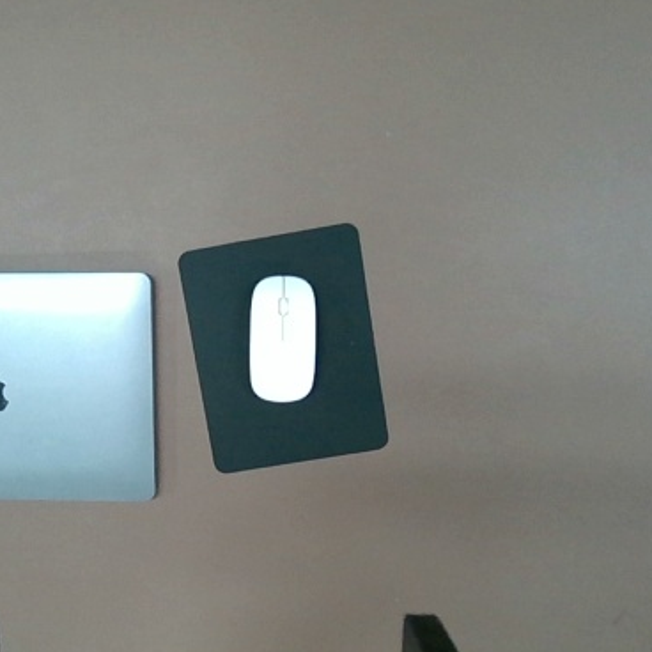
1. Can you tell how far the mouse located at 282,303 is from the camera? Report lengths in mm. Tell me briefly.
Along the camera's viewing axis, the mouse located at 282,303 is 595 mm out.
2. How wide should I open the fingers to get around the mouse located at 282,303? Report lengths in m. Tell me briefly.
The mouse located at 282,303 is approximately 0.057 m in width.
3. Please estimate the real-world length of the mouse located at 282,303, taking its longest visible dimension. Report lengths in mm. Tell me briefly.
The longest measurement of the mouse located at 282,303 is around 112 mm.
